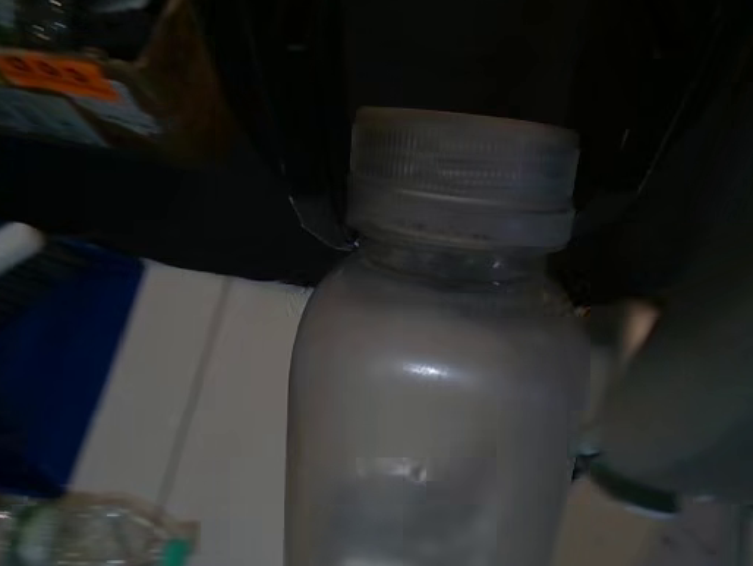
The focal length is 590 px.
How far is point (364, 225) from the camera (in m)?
0.09
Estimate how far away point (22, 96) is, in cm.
49.9
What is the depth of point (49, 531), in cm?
46.4
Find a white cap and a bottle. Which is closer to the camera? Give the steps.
White cap: at (453, 179), depth ~ 8.0 cm
Bottle: at (91, 538), depth ~ 47.7 cm
Depths: 8.0 < 47.7
Closer to the camera: white cap
